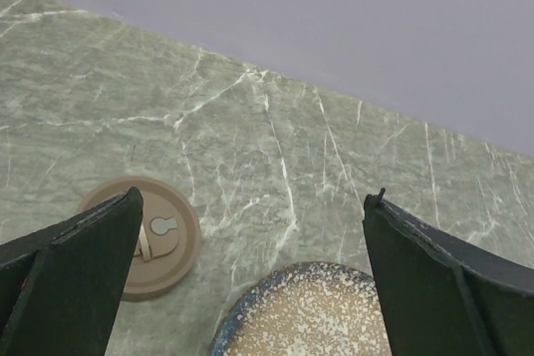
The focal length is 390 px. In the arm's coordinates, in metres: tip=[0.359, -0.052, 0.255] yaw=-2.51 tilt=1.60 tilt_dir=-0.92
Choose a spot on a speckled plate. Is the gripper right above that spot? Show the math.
Speckled plate: pixel (306, 329)
Going straight down, the gripper lands at: (133, 353)
Gap right in the image ≈ 0.157 m
Gap up in the image ≈ 0.039 m
Image right, in the arm's axes = (cos(yaw), sin(yaw)) = (cos(-2.51), sin(-2.51)) = (-0.807, -0.590)
Image up, in the arm's axes = (-sin(yaw), cos(yaw)) = (0.590, -0.807)
Move = gap right · image right + gap up · image up = 0.157 · (-0.807, -0.590) + 0.039 · (0.590, -0.807) = (-0.104, -0.124) m
New position = tip + move = (0.359, -0.052) + (-0.104, -0.124) = (0.255, -0.176) m
Length of the move = √((-0.104)² + (-0.124)²) = 0.162 m
Lined up (within 0.02 m)? 0.162 ≥ 0.02, so no
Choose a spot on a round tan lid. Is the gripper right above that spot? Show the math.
Round tan lid: pixel (166, 251)
Going straight down, the gripper lands at: (133, 353)
Gap right in the image ≈ 0.007 m
Gap up in the image ≈ 0.083 m
Image right, in the arm's axes = (cos(yaw), sin(yaw)) = (cos(-2.51), sin(-2.51)) = (-0.807, -0.590)
Image up, in the arm's axes = (-sin(yaw), cos(yaw)) = (0.590, -0.807)
Move = gap right · image right + gap up · image up = 0.007 · (-0.807, -0.590) + 0.083 · (0.590, -0.807) = (0.043, -0.071) m
New position = tip + move = (0.359, -0.052) + (0.043, -0.071) = (0.402, -0.123) m
Length of the move = √(0.043² + (-0.071)²) = 0.083 m
Lined up (within 0.02 m)? 0.083 ≥ 0.02, so no
